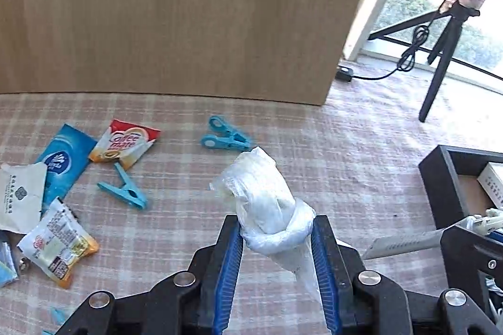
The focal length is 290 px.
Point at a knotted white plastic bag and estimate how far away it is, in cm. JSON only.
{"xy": [275, 220], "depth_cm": 10.7}
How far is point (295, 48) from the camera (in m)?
0.303
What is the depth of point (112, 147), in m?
0.256
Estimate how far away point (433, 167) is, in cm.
31.9
